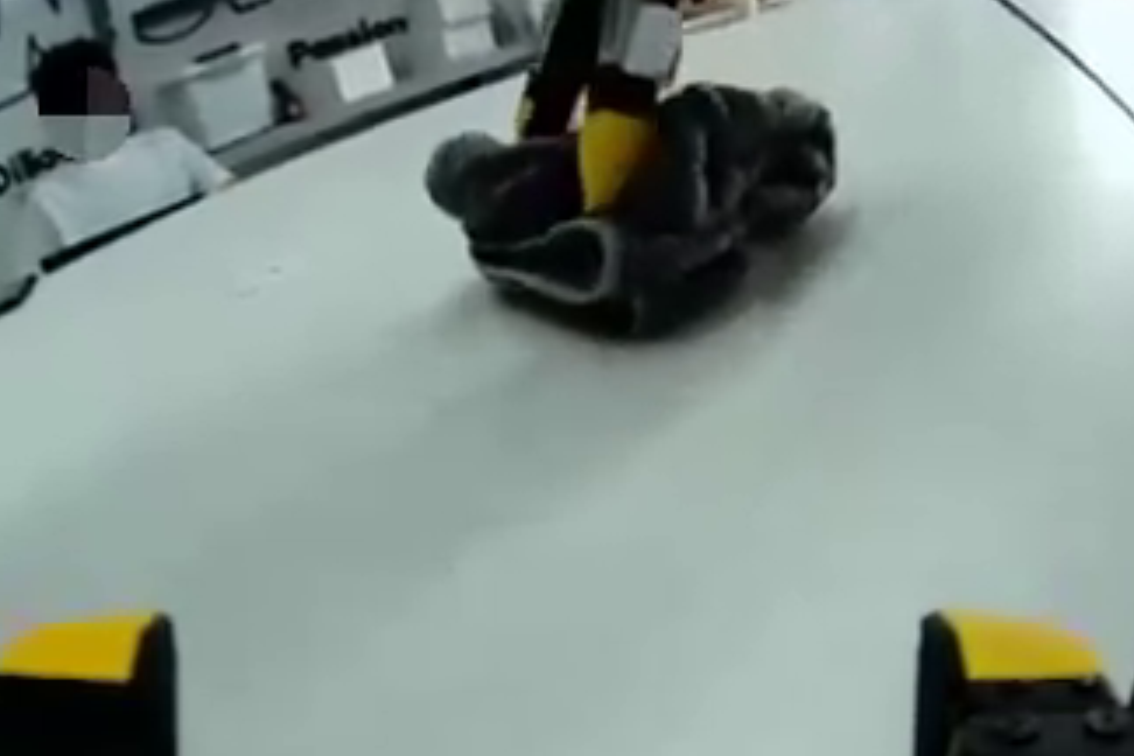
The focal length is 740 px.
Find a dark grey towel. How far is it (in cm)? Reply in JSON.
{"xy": [733, 173], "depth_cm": 34.8}
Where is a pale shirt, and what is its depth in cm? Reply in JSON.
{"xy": [89, 197], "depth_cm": 151.9}
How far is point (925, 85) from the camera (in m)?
0.667
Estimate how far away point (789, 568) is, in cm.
19.3
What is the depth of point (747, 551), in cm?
20.5
